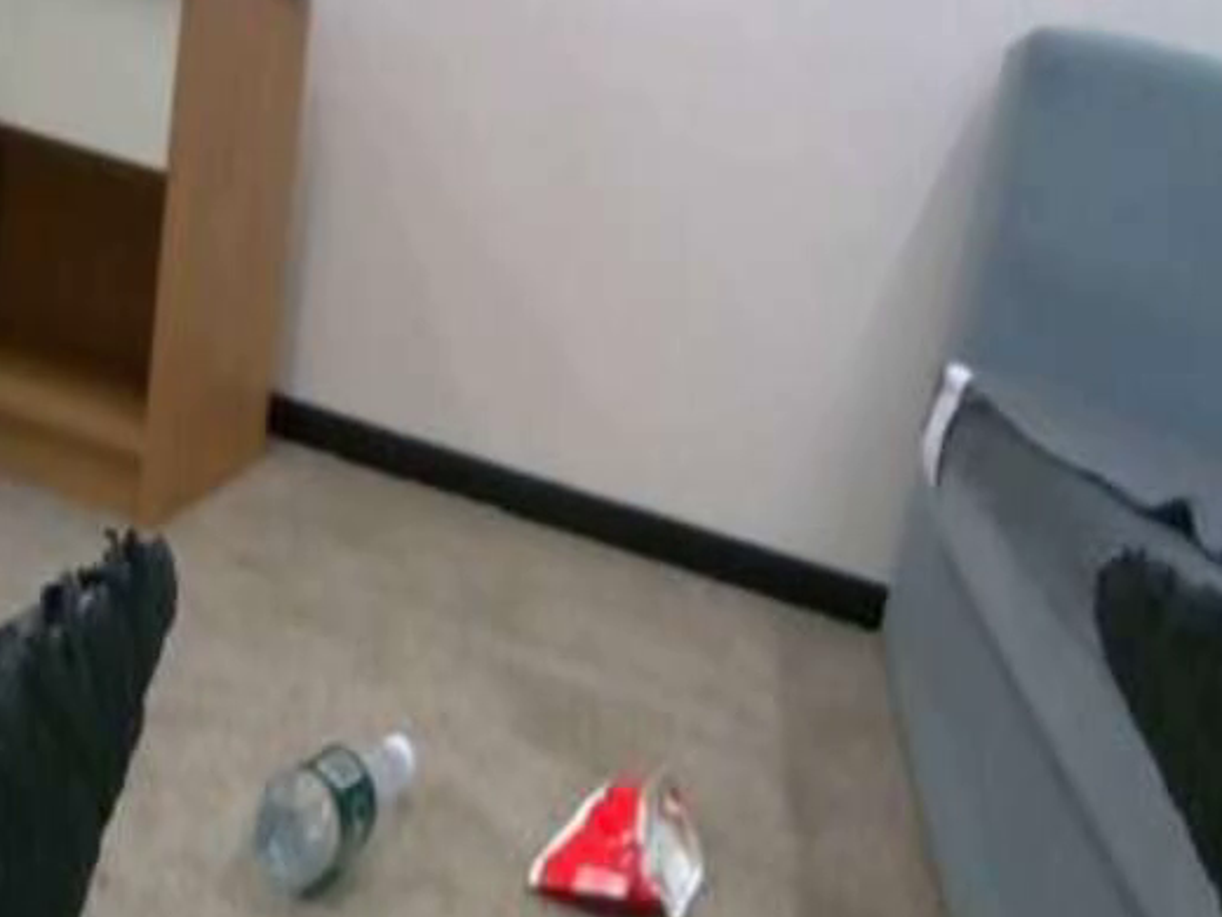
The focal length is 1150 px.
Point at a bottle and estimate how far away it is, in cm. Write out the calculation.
Pixel: (325, 817)
Opposite edges: (288, 768), (372, 836)
Size in pixels = √((372 - 288)² + (836 - 768)²) = 108 px
Physical size ≈ 7.0 cm
Depth = focal length · physical size / size in pixels = 1150 · 7.0 / 108 = 74.5 cm
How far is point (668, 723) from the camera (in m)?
1.117
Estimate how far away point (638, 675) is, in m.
1.194
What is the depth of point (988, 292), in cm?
127.0
